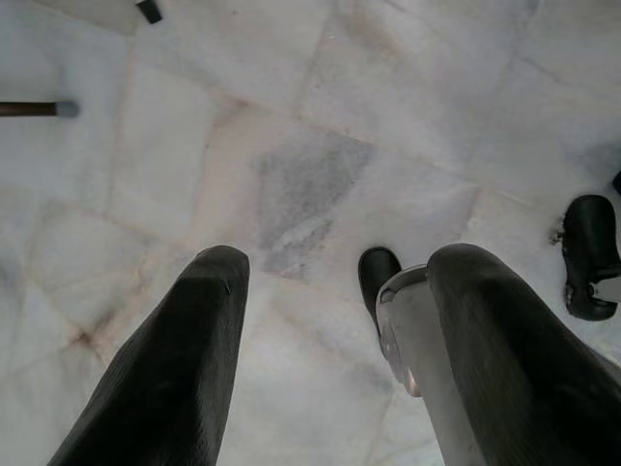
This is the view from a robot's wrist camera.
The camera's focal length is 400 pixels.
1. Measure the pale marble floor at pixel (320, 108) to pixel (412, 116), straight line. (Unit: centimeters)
Straight line: 14.3 cm.
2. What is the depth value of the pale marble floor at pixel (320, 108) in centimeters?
Its depth is about 60.8 cm.
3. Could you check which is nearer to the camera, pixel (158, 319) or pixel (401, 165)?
It's pixel (158, 319).
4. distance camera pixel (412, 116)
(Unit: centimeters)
Roughly 60.5 cm.
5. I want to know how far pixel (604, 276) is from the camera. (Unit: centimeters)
57.9 cm, roughly.
